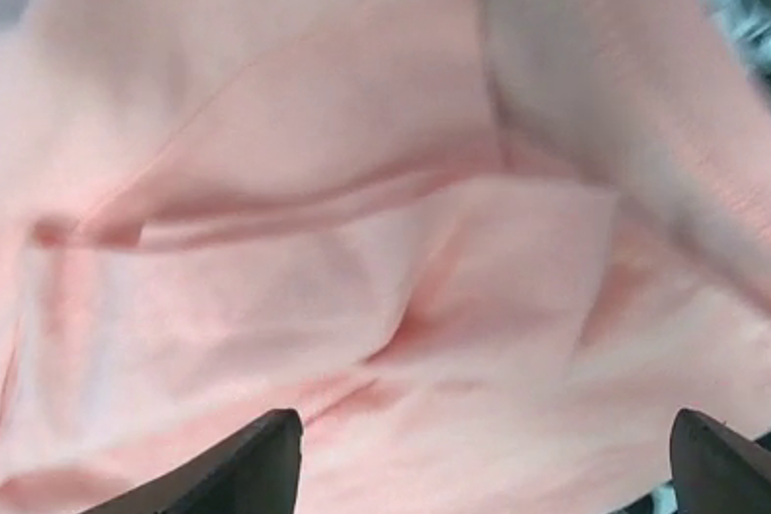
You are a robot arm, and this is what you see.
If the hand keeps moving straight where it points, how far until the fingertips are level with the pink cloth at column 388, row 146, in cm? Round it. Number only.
9

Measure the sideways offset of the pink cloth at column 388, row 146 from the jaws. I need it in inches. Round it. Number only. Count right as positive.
-1

